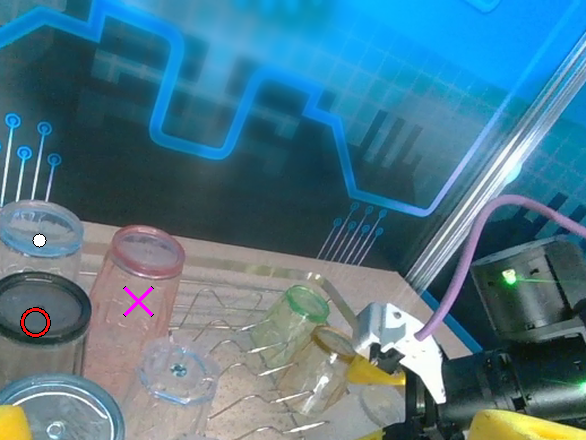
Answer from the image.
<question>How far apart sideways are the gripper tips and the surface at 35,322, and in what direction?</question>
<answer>0.122m to the left.</answer>
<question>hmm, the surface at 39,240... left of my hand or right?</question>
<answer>Left.</answer>
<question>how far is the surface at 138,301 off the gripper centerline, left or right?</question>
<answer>0.086m to the left.</answer>
